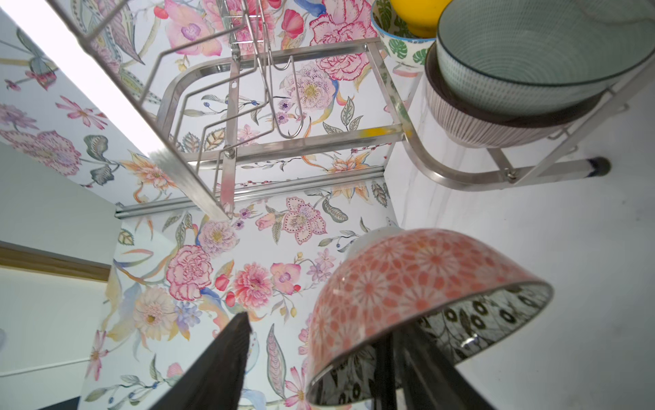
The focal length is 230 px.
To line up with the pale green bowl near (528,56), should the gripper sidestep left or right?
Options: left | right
right
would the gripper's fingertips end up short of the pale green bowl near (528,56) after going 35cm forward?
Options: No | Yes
No
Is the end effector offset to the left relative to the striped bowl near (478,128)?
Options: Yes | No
Yes
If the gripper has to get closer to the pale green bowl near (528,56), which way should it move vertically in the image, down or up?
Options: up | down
up
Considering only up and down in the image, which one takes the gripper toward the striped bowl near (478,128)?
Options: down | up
up
